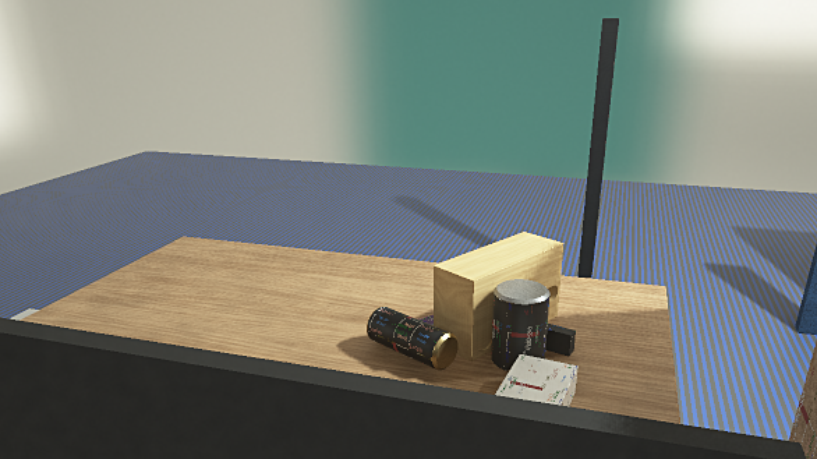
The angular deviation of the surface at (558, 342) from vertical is 0 degrees.
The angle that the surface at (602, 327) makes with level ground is 0 degrees.
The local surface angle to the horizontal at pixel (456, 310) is 90 degrees.
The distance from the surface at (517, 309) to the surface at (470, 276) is 0.08 metres.
